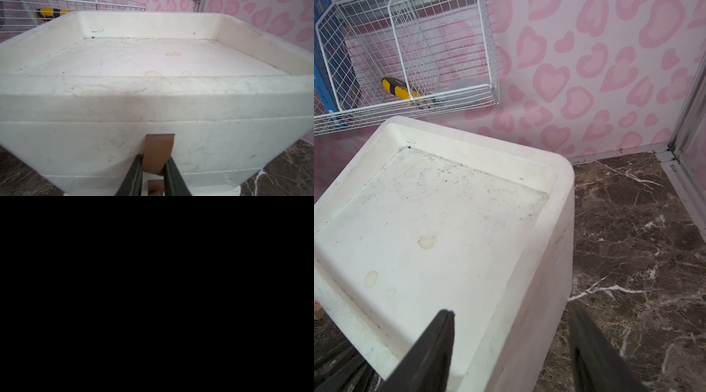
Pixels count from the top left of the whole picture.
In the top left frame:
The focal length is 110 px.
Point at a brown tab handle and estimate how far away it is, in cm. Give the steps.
Position in the image: (158, 148)
Edge pixels: (144, 151), (170, 154)
Size in the image = √((170 − 144)² + (154 − 151)²) = 26 px
Real size ≈ 1.9 cm
Distance = focal length × real size / size in the image = 110 × 1.9 / 26 = 8.0 cm
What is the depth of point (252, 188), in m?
0.233
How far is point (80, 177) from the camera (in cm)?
10.7
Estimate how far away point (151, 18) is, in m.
0.172
